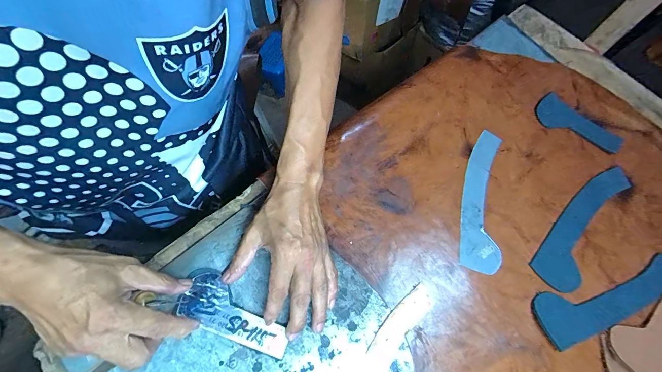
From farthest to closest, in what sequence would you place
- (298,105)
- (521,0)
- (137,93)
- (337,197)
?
(521,0)
(337,197)
(298,105)
(137,93)

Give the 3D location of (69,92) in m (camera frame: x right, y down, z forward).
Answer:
(-0.168, -0.060, 0.193)

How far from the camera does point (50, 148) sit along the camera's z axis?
0.708 ft

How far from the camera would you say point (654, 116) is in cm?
46.9

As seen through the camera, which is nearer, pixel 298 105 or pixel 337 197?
pixel 298 105

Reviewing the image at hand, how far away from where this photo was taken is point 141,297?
11.01 inches

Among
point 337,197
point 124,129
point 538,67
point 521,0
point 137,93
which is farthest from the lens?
point 521,0

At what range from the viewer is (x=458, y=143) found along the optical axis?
1.412ft

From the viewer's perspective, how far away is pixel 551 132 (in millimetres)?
445

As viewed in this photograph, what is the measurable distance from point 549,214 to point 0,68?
21.04 inches

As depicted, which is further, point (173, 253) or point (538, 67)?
point (538, 67)

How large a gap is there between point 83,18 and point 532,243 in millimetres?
478

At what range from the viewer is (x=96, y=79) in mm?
196

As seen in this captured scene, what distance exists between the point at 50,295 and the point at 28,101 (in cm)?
15.6

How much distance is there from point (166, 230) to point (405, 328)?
43.8 cm

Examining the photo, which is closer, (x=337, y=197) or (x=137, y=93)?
(x=137, y=93)

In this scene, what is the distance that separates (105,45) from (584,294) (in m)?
0.521

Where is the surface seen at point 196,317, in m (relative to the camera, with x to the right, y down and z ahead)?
(-0.141, 0.138, 0.317)

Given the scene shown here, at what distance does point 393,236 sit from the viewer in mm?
370

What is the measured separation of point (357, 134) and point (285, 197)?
0.147m

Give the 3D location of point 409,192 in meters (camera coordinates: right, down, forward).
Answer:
(0.104, 0.009, 0.397)

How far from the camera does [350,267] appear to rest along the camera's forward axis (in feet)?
1.171

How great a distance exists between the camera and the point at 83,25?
0.165 meters
